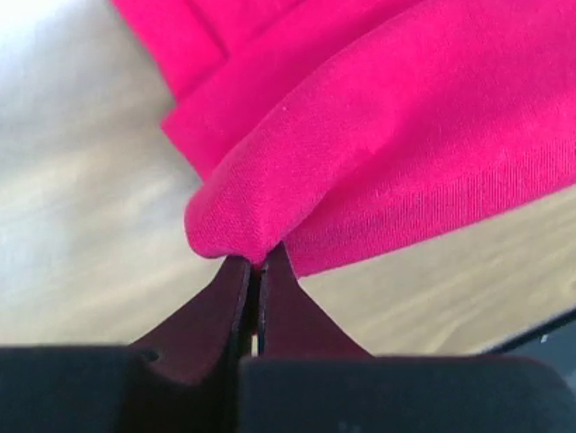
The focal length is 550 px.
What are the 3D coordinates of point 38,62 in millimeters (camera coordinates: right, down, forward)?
(-114, -70, 245)

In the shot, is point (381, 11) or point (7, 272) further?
point (7, 272)

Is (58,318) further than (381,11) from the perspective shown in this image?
Yes

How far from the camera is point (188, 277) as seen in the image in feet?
0.987

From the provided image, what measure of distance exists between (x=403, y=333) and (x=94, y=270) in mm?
193

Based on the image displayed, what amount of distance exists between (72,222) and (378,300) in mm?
183

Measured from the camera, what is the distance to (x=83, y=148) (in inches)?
10.36

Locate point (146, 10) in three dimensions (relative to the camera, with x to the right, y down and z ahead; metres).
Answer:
(-0.065, -0.095, 0.247)

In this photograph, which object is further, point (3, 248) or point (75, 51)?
point (3, 248)

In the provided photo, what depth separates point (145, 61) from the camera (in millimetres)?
258

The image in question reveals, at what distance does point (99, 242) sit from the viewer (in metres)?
0.281

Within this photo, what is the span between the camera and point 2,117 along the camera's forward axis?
24.8 centimetres

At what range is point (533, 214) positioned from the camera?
353mm

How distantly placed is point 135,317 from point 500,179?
0.217 m

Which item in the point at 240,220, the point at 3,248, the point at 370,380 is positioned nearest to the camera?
the point at 370,380

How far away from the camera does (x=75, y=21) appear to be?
244mm

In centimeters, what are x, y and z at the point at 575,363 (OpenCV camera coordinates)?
(20.7, 10.6, 40.3)

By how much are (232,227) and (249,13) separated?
0.156 metres

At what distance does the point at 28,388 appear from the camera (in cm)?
3.3

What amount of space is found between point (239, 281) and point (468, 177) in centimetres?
7.1

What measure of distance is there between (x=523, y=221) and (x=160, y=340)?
0.319 meters

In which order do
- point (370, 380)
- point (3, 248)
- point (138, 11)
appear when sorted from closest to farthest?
point (370, 380)
point (138, 11)
point (3, 248)

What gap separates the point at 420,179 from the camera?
145 mm
